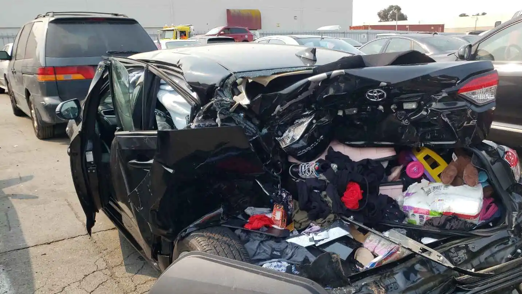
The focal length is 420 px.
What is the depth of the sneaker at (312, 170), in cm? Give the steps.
Edge pixels: (289, 170), (336, 169)
True span across the view: about 31.6 cm
Span in the image = sqrt((336 - 289)^2 + (170 - 169)^2) = 47 px
Distance = focal length * true span / span in the image = 420 * 31.6 / 47 = 282.4 cm
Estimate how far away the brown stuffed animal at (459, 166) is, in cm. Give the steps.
Edge pixels: (440, 174), (478, 174)
True span across the view: about 25.2 cm
Span in the image = 478 - 440 = 38 px
Distance = focal length * true span / span in the image = 420 * 25.2 / 38 = 278.5 cm
